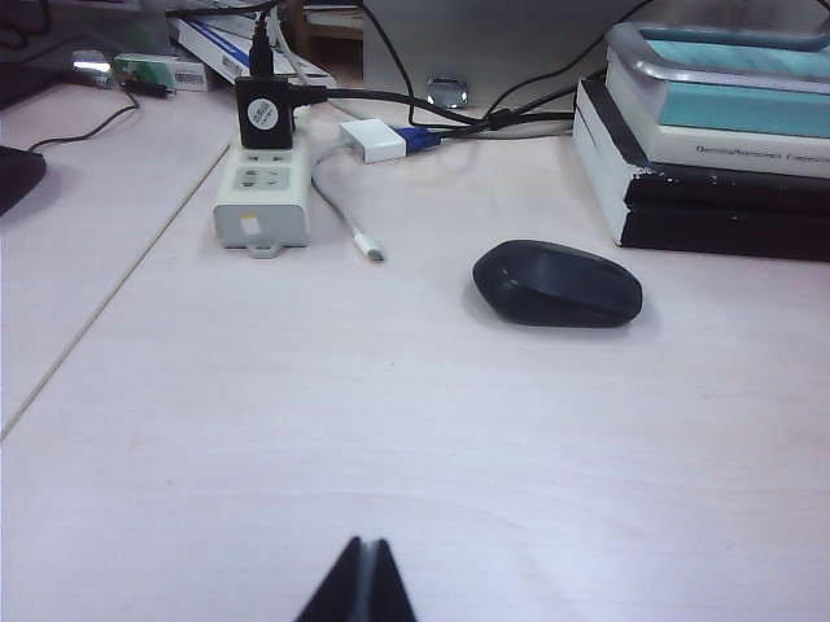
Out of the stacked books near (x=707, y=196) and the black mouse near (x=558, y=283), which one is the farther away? Probably the stacked books.
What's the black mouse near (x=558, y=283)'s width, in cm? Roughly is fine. Probably around 5 cm.
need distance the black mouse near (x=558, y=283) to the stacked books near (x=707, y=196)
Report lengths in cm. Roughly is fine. It comes to 16 cm.
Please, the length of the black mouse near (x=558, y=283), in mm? Around 97 mm long.
